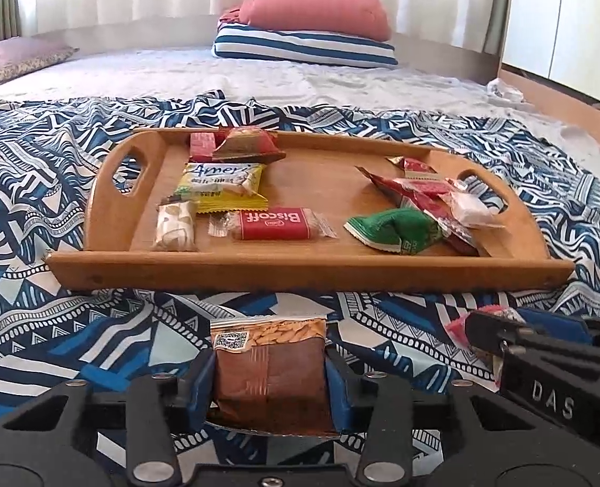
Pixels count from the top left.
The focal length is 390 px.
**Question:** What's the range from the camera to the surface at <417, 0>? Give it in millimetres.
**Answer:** Around 1476 millimetres.

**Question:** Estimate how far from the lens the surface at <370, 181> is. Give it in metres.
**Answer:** It's roughly 0.381 metres from the lens.

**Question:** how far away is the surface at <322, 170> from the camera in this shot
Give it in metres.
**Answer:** Maybe 0.389 metres.

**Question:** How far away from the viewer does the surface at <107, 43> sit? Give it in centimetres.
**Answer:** Its depth is about 141.8 centimetres.

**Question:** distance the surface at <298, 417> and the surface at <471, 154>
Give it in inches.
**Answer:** Just about 20.6 inches.

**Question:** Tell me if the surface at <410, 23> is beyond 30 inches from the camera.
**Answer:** yep

